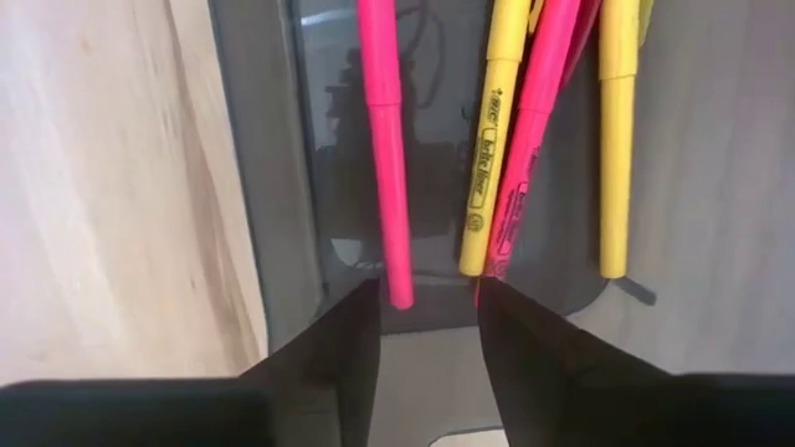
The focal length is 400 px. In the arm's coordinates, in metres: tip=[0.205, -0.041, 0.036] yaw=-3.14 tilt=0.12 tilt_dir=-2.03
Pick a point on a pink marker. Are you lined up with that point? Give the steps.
Pink marker: at (393, 234)
Going straight down, the gripper lands at: (413, 239)
Offset right in the picture ~ -0.009 m
Offset up in the picture ~ 0.007 m
Picture right, in the arm's axes = (cos(yaw), sin(yaw)) = (cos(-3.14), sin(-3.14)) = (-1.000, -0.002)
Picture up, in the arm's axes = (-sin(yaw), cos(yaw)) = (0.002, -1.000)
Move = offset right * picture right + offset up * picture up = -0.009 * (-1.000, -0.002) + 0.007 * (0.002, -1.000) = (0.009, -0.007) m
Target = tip + move = (0.205, -0.041) + (0.009, -0.007) = (0.214, -0.048) m
Distance to move = sqrt(0.009**2 + (-0.007)**2) = 0.011 m
Lined up (within 0.02 m)? 0.011 < 0.02, so yes
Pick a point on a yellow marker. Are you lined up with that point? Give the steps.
Yellow marker: at (501, 98)
Going straight down, the gripper lands at: (413, 239)
Offset right in the picture ~ 0.027 m
Offset up in the picture ~ 0.053 m
Picture right, in the arm's axes = (cos(yaw), sin(yaw)) = (cos(-3.14), sin(-3.14)) = (-1.000, -0.002)
Picture up, in the arm's axes = (-sin(yaw), cos(yaw)) = (0.002, -1.000)
Move = offset right * picture right + offset up * picture up = 0.027 * (-1.000, -0.002) + 0.053 * (0.002, -1.000) = (-0.027, -0.053) m
Target = tip + move = (0.205, -0.041) + (-0.027, -0.053) = (0.178, -0.094) m
Distance to move = sqrt((-0.027)**2 + (-0.053)**2) = 0.059 m
Lined up (within 0.02 m)? 0.059 >= 0.02, so no
